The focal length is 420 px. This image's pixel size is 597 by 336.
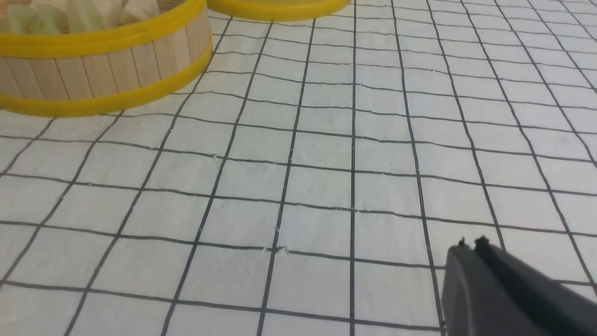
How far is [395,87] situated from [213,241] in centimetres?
23.7

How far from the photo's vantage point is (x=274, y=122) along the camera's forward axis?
0.352m

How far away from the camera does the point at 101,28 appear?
0.378 meters

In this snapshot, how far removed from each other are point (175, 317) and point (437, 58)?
0.364 meters

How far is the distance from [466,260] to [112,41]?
0.309 metres

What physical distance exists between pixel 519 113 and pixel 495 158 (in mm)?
78

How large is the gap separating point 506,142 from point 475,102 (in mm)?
58

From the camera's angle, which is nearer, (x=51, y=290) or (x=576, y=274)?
(x=51, y=290)

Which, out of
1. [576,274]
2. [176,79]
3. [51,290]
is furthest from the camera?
[176,79]

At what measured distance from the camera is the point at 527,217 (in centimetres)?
28.9

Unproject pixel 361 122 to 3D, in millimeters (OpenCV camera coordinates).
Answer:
(46, -45, 358)

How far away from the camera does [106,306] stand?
22.6 centimetres

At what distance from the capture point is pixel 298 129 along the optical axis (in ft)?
1.138

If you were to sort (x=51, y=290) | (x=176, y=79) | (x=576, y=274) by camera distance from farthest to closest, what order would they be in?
(x=176, y=79) → (x=576, y=274) → (x=51, y=290)

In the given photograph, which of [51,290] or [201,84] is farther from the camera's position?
[201,84]

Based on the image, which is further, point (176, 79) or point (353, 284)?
point (176, 79)

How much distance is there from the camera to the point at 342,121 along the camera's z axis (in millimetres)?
359

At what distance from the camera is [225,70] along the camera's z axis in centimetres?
40.6

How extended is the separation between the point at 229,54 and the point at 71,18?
14.1 cm

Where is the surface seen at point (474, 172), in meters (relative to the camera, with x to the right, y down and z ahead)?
(0.125, -0.002, 0.319)

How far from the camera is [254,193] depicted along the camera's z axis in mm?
291

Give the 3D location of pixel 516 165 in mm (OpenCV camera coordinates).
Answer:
(161, -8, 328)

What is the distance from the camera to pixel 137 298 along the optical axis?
23.0 centimetres
